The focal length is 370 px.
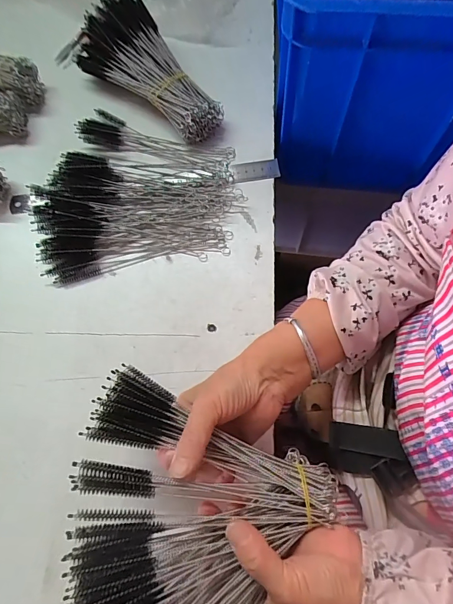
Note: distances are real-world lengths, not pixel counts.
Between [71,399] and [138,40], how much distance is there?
16.76 inches

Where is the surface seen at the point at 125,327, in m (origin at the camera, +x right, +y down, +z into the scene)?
(-0.108, 0.027, 0.397)

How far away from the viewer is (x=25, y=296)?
16.24 inches

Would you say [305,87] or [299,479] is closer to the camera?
[299,479]

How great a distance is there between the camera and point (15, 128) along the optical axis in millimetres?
464

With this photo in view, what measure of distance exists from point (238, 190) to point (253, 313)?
15.1 cm

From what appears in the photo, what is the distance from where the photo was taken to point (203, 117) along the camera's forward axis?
43.8cm

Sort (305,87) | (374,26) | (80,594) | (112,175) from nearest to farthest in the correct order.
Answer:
1. (80,594)
2. (374,26)
3. (305,87)
4. (112,175)

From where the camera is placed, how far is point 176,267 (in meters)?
0.416

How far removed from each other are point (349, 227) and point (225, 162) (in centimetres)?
30.4

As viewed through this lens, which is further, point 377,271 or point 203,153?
point 203,153

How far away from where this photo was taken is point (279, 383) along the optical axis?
0.309 meters

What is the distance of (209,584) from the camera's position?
252 mm

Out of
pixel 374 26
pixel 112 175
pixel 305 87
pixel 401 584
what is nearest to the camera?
pixel 401 584

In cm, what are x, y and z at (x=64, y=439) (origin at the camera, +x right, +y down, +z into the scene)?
(-15.9, 13.6, 36.3)

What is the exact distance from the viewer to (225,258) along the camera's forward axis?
1.367 feet

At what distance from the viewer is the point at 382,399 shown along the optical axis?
0.332 m

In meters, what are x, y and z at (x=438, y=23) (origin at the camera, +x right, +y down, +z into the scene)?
(0.173, -0.228, 0.301)

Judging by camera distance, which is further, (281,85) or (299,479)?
(281,85)

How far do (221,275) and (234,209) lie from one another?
0.275 feet

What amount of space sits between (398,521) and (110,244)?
0.397 meters

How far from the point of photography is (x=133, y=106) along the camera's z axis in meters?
0.487

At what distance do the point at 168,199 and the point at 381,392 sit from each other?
307 millimetres
